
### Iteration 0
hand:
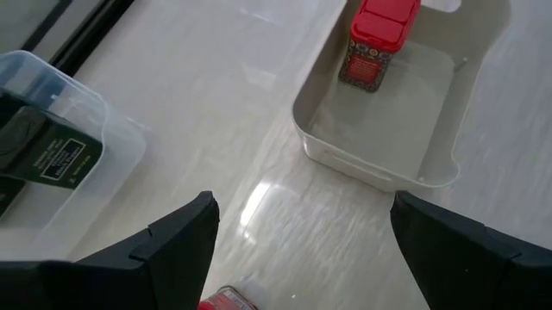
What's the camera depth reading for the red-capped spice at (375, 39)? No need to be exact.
24 cm.
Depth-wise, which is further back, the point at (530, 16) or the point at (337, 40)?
The point at (530, 16).
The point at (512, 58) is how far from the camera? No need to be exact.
31 cm.

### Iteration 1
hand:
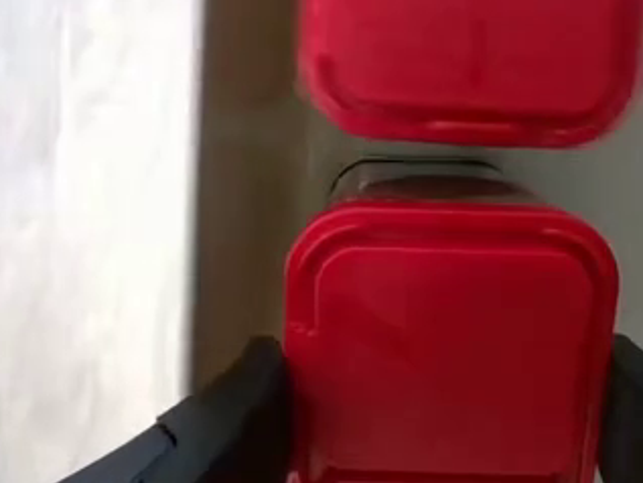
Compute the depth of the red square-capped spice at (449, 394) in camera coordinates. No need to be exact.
9 cm.
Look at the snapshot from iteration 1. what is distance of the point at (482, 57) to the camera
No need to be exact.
8 cm.
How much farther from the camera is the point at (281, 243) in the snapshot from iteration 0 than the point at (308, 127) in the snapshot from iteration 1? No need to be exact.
10 cm.
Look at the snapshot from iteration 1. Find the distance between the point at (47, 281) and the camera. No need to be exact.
19 cm.
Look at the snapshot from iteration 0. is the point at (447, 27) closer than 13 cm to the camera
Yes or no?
No.
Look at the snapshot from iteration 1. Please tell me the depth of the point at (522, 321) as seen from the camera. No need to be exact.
9 cm.
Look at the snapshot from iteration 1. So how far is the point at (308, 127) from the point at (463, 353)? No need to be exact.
10 cm.
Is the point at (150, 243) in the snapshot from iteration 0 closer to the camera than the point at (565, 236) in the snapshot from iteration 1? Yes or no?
Yes.
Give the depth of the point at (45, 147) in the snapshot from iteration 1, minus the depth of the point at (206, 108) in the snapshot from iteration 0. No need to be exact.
-14 cm.
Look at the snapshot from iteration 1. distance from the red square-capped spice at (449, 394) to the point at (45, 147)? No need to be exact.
14 cm.
